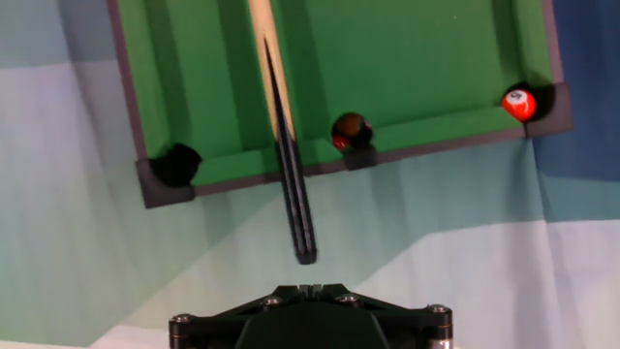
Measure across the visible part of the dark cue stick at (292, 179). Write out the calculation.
Actual size ≈ 17.2 cm
Endpoints: (267, 42), (308, 263)
Size in pixels = √((308 - 267)² + (263 - 42)²) = 225 px
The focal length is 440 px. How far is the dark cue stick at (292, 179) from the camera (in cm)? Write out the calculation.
Distance = focal length · actual size / size in pixels = 440 · 17.2 / 225 = 33.6 cm
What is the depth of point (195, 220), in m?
0.421
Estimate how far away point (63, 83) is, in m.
0.411
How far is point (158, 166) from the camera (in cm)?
35.0
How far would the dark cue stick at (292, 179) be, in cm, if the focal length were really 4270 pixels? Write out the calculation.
Distance = focal length · actual size / size in pixels = 4270 · 17.2 / 225 = 326.4 cm
